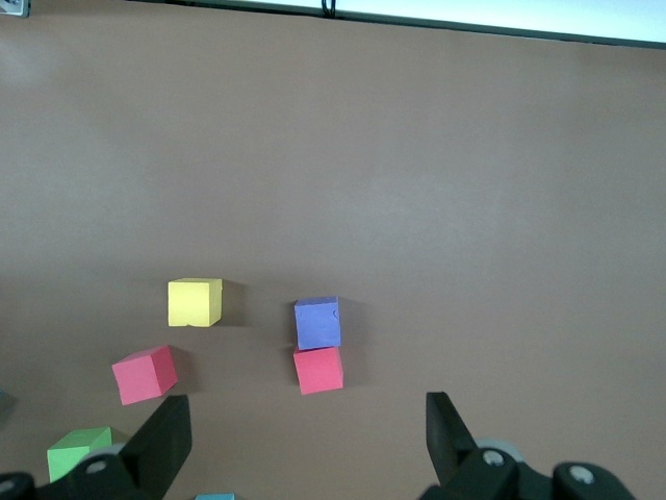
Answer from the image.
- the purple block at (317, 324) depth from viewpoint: 56 centimetres
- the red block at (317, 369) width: 6 centimetres
